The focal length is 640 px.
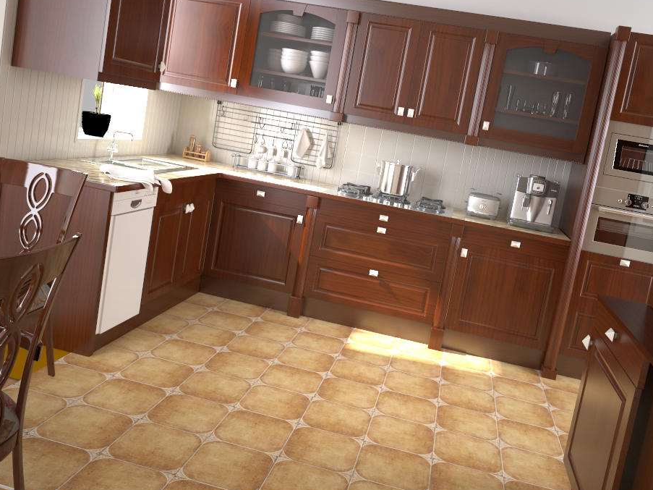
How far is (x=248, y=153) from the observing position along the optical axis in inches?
181

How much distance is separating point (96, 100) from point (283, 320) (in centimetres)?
175

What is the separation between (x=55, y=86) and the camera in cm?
325

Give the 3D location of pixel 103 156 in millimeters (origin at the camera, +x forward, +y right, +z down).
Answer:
(3826, -1334, -528)

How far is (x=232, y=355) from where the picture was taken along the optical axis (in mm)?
3336

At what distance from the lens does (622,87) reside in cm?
350

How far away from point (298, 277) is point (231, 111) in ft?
4.56

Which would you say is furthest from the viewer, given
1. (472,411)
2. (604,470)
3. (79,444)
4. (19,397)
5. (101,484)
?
(472,411)

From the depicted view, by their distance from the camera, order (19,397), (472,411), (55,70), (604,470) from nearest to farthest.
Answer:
(19,397), (604,470), (55,70), (472,411)

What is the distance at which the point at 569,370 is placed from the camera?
3.84 meters

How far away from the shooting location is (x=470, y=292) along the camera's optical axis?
152 inches

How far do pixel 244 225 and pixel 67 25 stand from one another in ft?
5.46

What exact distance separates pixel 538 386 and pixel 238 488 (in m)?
2.03

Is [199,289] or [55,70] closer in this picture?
[55,70]

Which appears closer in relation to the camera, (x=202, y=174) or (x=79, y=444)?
(x=79, y=444)

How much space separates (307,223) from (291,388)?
48.1 inches

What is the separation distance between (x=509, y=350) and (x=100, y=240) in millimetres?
2428

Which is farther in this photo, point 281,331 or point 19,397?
point 281,331

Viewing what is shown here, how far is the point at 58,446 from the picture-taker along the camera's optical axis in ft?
7.54

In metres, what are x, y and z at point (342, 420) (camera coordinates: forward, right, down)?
(2.84, 0.07, 0.75)

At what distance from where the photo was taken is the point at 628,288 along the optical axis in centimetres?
367

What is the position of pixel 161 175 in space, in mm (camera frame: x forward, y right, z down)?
(3448, -887, -375)

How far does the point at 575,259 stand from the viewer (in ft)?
11.9
